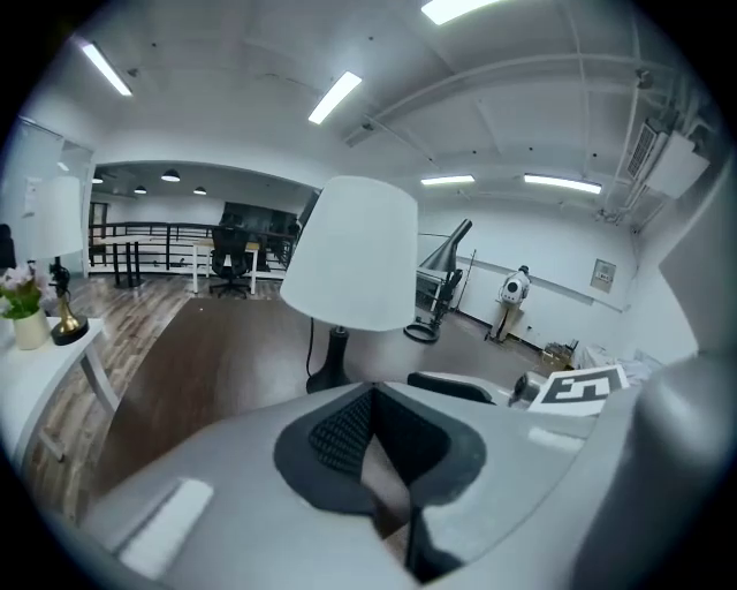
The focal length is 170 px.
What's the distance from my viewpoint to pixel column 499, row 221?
around 311.2 cm
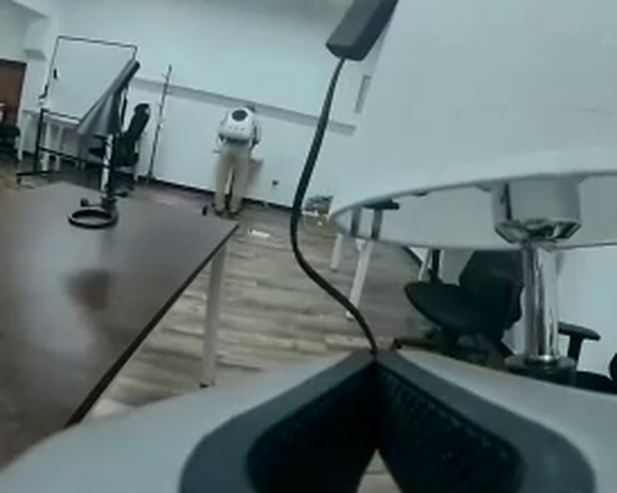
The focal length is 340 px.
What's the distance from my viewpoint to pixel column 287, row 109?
around 423.5 cm
